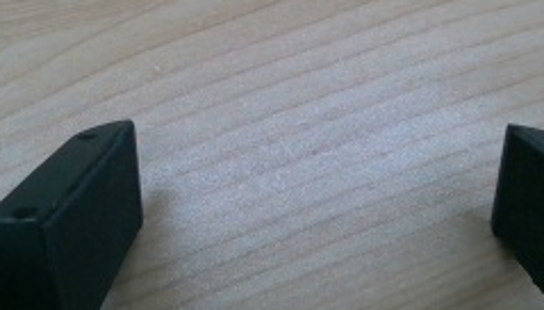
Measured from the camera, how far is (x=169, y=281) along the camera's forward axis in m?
0.104

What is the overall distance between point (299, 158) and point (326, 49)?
0.032 m

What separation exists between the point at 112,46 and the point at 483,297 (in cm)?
10.5

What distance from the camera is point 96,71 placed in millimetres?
123

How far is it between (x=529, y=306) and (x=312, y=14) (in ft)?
0.279

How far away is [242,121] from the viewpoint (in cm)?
11.8

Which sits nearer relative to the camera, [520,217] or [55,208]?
[55,208]

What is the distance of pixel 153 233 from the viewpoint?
0.352 feet

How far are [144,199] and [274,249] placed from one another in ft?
0.102

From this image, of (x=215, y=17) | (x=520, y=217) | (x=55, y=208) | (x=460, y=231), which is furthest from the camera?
(x=215, y=17)

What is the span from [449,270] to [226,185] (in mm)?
51

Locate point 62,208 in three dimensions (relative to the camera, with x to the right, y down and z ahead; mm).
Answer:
(-28, 7, 66)

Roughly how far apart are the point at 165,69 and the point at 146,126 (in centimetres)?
1.6

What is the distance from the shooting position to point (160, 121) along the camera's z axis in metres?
0.118

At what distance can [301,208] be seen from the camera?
11.0cm

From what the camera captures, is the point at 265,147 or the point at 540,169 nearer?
the point at 540,169

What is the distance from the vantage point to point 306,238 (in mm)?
107

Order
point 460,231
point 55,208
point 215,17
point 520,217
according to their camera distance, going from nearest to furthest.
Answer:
1. point 55,208
2. point 520,217
3. point 460,231
4. point 215,17

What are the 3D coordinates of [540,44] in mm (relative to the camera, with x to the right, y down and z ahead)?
(70, -29, 127)

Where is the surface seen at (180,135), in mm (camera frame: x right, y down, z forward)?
(-21, -5, 116)

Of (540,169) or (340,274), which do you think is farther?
(340,274)

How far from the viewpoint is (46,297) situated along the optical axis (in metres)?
0.065

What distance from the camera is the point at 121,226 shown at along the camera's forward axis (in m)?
0.084
